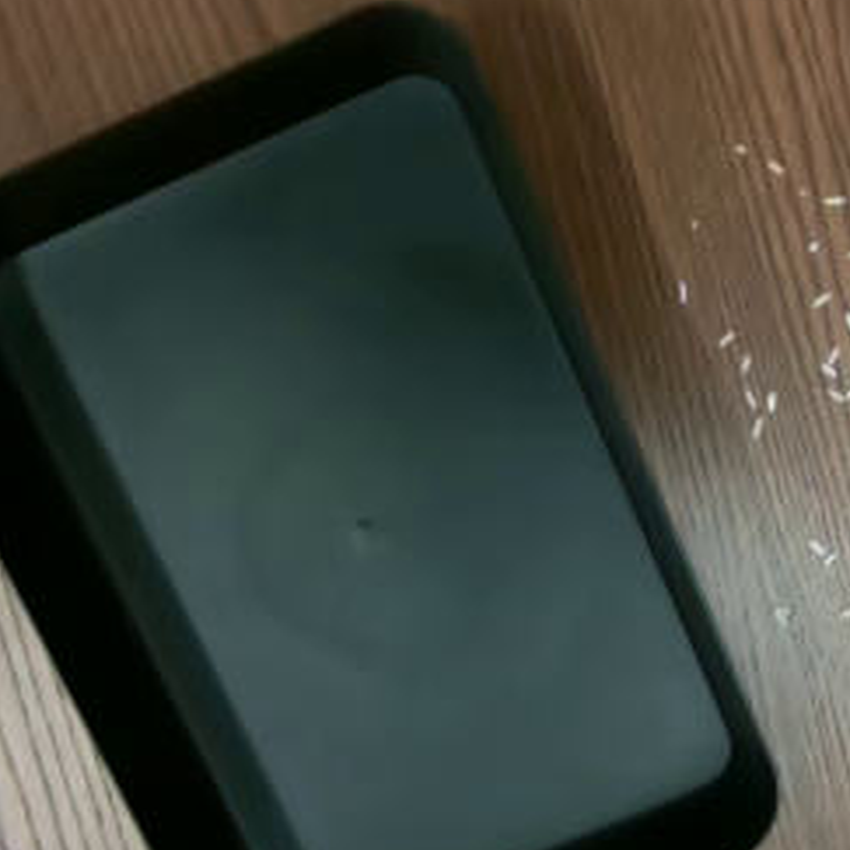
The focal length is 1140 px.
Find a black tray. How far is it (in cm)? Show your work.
Position in the image: (250, 362)
Endpoints: (50, 649), (613, 408)
Apparent size = √((613 - 50)² + (649 - 408)²) = 612 px
True size ≈ 19.1 cm
Distance from the camera = focal length × true size / apparent size = 1140 × 19.1 / 612 = 35.6 cm
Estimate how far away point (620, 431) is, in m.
0.36
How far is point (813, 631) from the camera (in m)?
0.38
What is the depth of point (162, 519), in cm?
37.4
